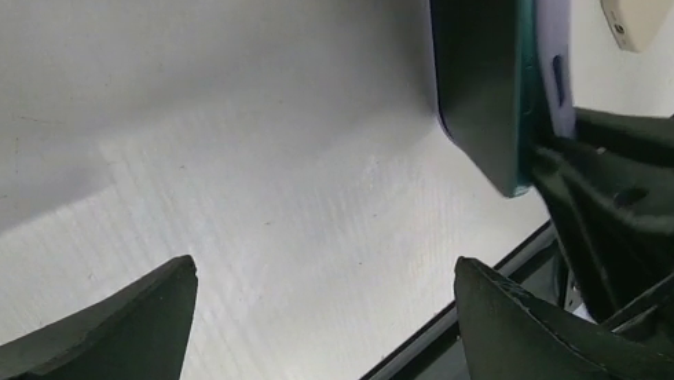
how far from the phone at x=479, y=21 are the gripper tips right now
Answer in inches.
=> 3.8
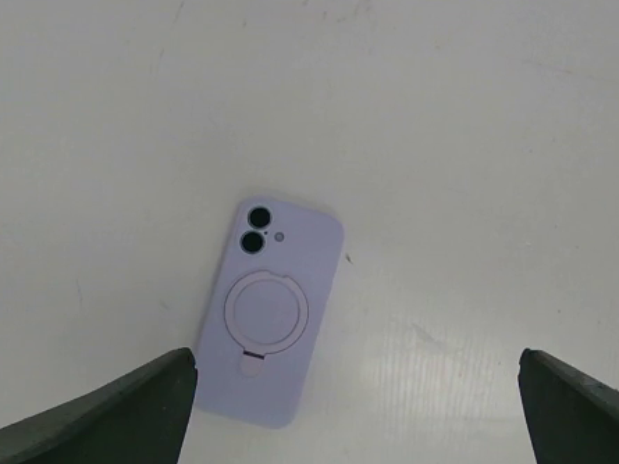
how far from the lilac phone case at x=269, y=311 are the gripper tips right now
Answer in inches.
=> 9.2
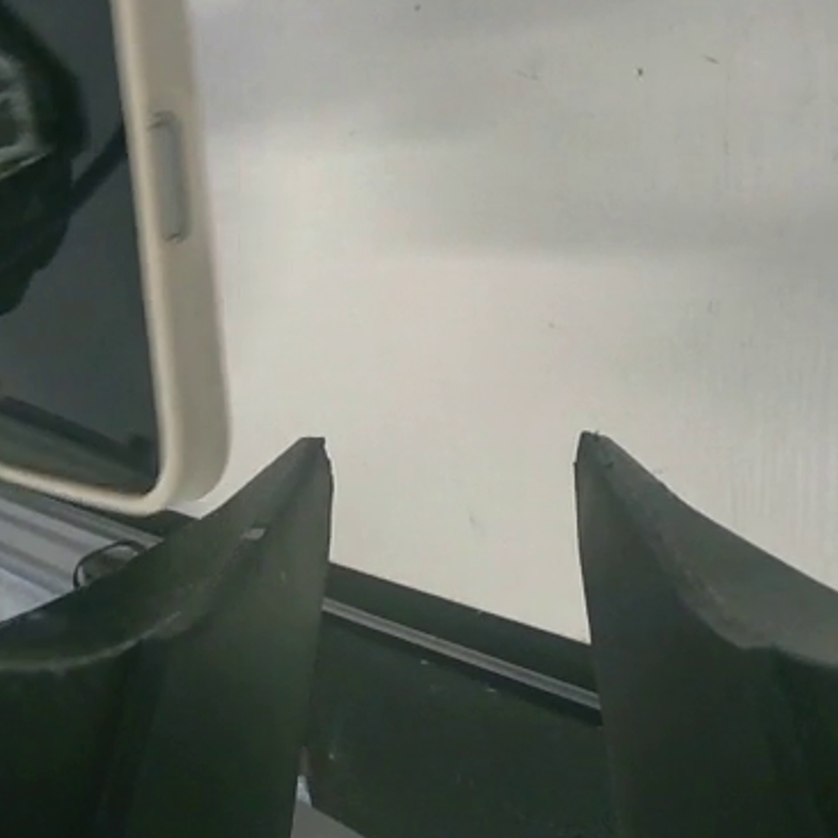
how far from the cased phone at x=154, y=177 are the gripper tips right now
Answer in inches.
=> 2.5
